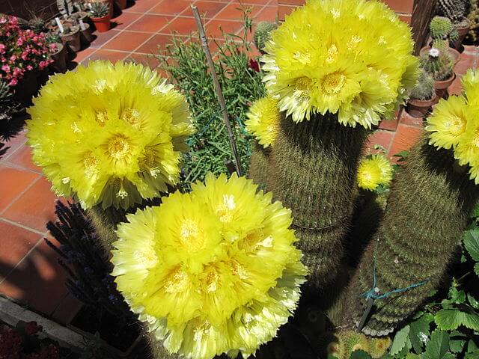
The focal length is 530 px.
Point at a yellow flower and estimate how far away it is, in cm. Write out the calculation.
Pixel: (109, 133)
Endpoints: (28, 132), (193, 132)
Apparent span = 193 - 28 = 165 px
Physical span ≈ 15.4 cm
Distance from the camera = focal length · physical span / apparent span = 530 · 15.4 / 165 = 49.5 cm
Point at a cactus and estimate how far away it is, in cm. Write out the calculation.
Pixel: (316, 186)
Endpoints: (313, 116), (322, 285)
Apparent span = √((322 - 313)² + (285 - 116)²) = 169 px
Physical span ≈ 19.8 cm
Distance from the camera = focal length · physical span / apparent span = 530 · 19.8 / 169 = 62.1 cm
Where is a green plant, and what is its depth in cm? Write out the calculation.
Pixel: (207, 102)
Endpoints: (213, 172), (225, 34)
Apparent span = √((225 - 213)² + (172 - 34)²) = 139 px
Physical span ≈ 28.2 cm
Distance from the camera = focal length · physical span / apparent span = 530 · 28.2 / 139 = 107.5 cm
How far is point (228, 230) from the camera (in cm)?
46.9
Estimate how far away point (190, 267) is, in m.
0.46
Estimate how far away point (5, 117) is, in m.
1.38
